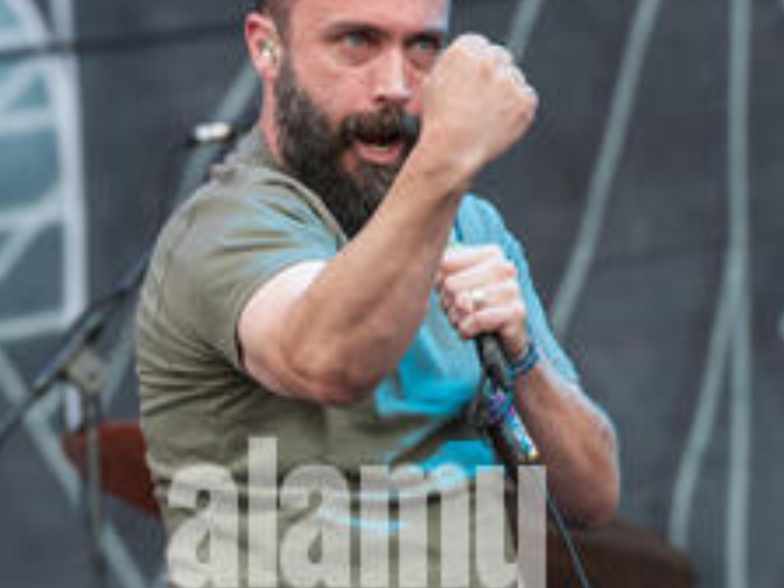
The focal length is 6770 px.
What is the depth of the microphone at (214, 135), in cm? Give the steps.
Edge pixels: (189, 133), (236, 138)
Physical size parallel to the image plane ≈ 4.5 cm
Size in the image = √((236 − 189)² + (138 − 133)²) = 47 px
Distance = focal length × physical size / size in the image = 6770 × 4.5 / 47 = 648.2 cm
